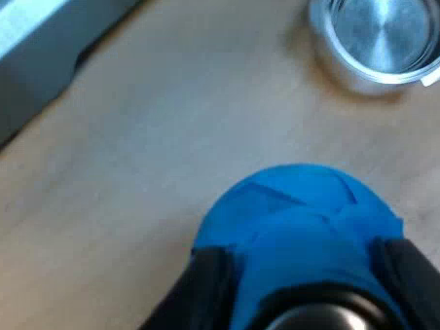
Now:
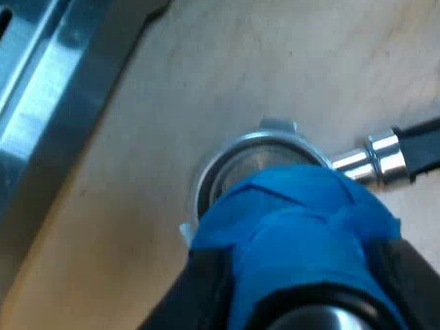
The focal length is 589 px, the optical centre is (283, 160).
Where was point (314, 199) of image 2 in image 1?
moved
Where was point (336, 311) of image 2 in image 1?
moved
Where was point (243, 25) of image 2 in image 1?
out of view
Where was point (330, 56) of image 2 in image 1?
out of view
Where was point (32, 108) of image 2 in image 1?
out of view
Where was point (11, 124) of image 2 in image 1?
out of view
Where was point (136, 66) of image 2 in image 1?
out of view
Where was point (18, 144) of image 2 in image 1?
out of view
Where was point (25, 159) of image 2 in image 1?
out of view
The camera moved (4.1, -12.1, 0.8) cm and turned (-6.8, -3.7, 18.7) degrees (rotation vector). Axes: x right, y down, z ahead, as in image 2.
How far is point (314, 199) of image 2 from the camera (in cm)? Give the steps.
Same point in image 1: it moved, so can't triangulate
Estimated depth: about 12.5 cm
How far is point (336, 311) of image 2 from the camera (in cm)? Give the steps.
Same point in image 1: it moved, so can't triangulate
Estimated depth: about 8.0 cm
